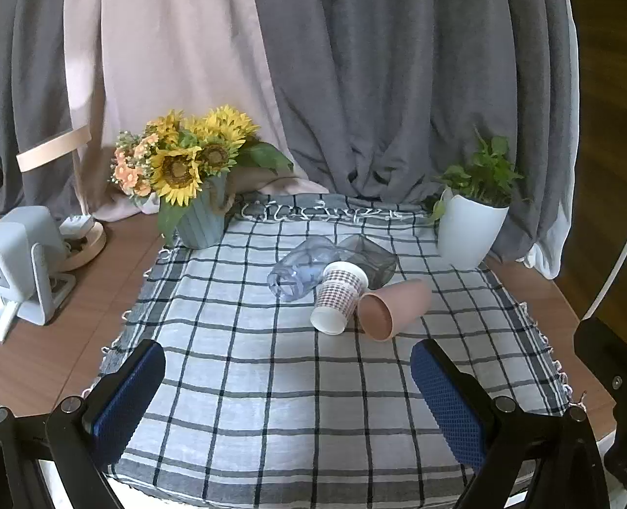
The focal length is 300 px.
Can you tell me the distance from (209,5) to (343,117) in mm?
315

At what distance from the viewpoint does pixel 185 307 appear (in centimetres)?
38.7

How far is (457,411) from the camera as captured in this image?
2.80 inches

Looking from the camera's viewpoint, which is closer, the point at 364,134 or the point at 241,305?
the point at 241,305

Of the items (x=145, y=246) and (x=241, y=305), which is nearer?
(x=241, y=305)

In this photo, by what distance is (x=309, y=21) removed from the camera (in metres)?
0.364

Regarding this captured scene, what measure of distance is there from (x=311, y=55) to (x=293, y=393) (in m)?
0.480

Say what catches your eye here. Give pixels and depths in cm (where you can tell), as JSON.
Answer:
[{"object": "sunflower vase", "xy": [203, 218]}, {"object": "white pot", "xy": [472, 227]}, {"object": "checked cloth", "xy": [271, 393], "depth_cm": 29.7}, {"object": "dark smoky cup", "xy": [369, 256]}, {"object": "clear bluish cup", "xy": [297, 268]}, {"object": "pink cup", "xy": [395, 308]}]

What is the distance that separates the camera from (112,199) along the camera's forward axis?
53.1 cm

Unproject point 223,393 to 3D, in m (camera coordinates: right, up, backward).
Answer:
(-0.096, -0.153, -0.292)

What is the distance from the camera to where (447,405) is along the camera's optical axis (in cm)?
7.7

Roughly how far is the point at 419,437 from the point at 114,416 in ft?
0.932

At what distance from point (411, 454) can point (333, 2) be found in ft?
2.012

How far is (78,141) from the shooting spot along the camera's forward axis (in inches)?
14.25

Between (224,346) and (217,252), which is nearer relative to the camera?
(224,346)

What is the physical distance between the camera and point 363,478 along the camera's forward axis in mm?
217

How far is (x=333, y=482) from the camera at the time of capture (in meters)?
0.216

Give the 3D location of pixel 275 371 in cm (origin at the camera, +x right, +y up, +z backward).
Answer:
(-4.1, -13.3, -32.0)
